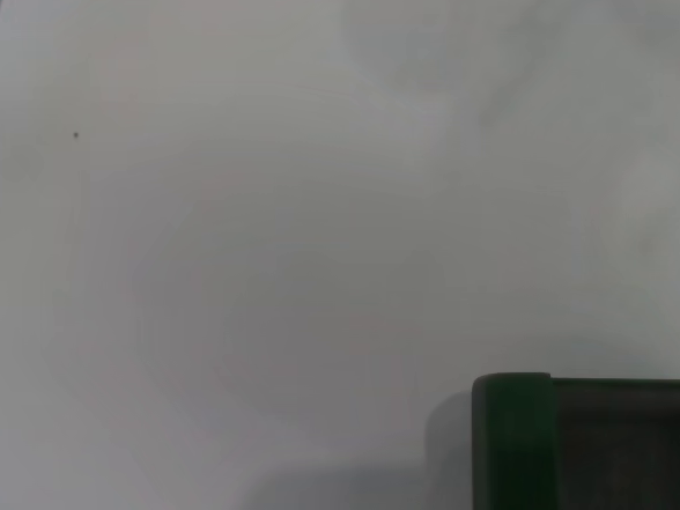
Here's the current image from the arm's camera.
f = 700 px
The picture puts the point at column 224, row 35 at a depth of 37.5 cm.
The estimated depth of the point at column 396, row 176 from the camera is 35.7 cm.
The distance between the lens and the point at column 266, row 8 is 37.5 cm.
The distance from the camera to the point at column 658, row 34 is 36.5 cm.
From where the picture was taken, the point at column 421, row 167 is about 35.7 cm away.
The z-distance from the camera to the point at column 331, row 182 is 35.8 cm.
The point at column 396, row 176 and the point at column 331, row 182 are 3.3 cm apart.
